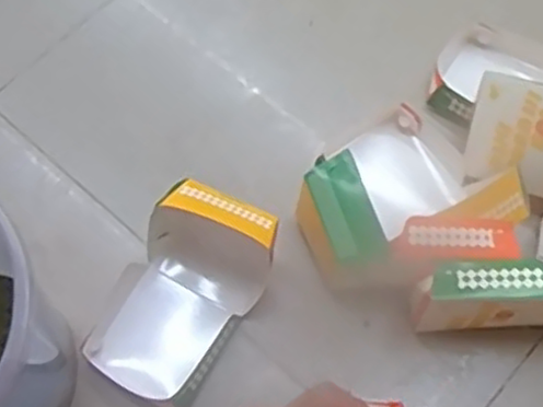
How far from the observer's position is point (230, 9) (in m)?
0.855

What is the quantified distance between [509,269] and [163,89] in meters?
0.414

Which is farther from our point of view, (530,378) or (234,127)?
(234,127)

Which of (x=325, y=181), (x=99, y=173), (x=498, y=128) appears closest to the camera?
(x=325, y=181)

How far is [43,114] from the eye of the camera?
32.23 inches

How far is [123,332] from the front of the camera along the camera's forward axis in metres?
0.706

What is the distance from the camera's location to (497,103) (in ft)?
2.349

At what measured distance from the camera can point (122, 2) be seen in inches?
33.97

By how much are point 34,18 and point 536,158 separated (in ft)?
1.865

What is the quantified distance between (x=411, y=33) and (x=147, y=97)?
11.93 inches

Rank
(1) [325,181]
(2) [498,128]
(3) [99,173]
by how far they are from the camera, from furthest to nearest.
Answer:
(3) [99,173] > (2) [498,128] > (1) [325,181]

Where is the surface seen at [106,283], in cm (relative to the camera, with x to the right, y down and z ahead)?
(-15.6, 7.6, 71.0)

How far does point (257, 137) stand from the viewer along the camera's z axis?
31.43 inches

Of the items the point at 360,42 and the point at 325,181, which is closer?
the point at 325,181

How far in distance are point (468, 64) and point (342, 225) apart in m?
0.289

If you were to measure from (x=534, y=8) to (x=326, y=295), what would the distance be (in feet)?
1.400

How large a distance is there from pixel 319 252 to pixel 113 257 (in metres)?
0.198

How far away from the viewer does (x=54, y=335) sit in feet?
2.253

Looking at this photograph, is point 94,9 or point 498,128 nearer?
point 498,128

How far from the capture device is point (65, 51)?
0.845 meters

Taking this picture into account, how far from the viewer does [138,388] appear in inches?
25.78

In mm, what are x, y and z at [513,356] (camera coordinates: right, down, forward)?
(229, 144, 698)

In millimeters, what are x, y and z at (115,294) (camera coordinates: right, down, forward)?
(-147, 86, 707)
